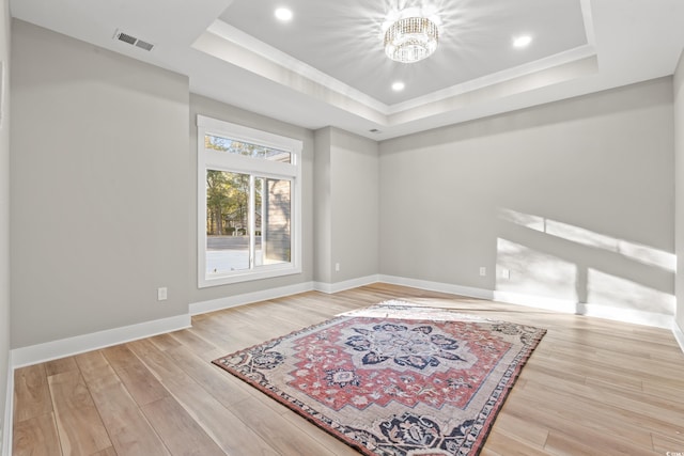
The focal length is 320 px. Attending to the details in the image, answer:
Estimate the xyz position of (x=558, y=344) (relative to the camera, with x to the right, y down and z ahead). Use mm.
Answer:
(1977, 1064, 2895)

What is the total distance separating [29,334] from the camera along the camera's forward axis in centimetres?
248

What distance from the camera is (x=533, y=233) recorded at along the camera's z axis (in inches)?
167

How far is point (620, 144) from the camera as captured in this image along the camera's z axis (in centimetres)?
364

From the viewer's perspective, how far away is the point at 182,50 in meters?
2.91

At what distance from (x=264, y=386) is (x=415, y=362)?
1159 mm

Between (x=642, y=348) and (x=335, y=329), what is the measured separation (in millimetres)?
2772

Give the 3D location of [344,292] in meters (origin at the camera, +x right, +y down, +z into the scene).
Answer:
(0.04, 1.04, 5.14)

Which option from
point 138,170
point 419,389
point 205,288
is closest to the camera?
point 419,389

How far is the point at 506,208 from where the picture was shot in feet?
14.8

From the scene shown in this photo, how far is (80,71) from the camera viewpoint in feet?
9.03

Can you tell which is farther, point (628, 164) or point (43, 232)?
point (628, 164)

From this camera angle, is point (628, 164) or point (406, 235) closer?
point (628, 164)

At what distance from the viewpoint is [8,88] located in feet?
6.84

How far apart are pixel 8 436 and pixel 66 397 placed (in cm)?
47

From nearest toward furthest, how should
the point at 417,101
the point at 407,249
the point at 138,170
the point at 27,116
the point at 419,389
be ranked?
the point at 419,389
the point at 27,116
the point at 138,170
the point at 417,101
the point at 407,249

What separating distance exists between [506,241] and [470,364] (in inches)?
101

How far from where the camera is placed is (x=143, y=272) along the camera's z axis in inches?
122

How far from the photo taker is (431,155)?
208 inches

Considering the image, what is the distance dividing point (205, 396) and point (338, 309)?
2249mm

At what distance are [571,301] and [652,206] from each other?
135 centimetres

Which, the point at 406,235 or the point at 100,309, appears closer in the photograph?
the point at 100,309

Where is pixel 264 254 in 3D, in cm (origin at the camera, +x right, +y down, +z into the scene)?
(-117, 40, 480)
